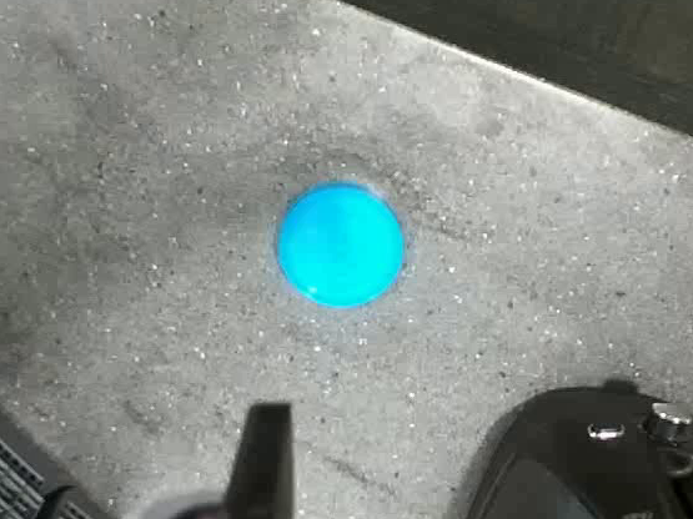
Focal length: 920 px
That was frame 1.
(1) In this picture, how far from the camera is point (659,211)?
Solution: 21.6 in.
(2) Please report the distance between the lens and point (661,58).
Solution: 61.8 in.
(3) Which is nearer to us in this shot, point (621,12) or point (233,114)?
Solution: Point (233,114).
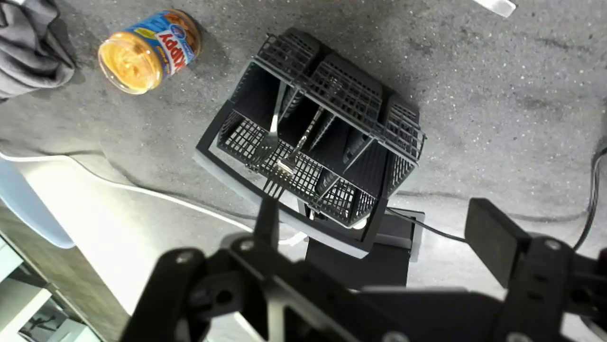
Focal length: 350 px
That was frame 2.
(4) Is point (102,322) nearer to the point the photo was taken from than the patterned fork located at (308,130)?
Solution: No.
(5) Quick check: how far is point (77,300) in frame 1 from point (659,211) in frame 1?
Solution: 14.0 in.
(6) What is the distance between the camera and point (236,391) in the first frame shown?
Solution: 22.9 in.
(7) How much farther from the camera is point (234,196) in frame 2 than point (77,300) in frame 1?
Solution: 5.9 in.
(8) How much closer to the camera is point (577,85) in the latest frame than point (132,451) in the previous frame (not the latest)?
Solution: 7.8 in.
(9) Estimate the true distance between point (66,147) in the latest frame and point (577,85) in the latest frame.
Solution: 37.0 in.
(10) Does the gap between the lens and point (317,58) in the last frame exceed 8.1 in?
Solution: Yes.
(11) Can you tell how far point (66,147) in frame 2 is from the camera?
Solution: 31.0 in.
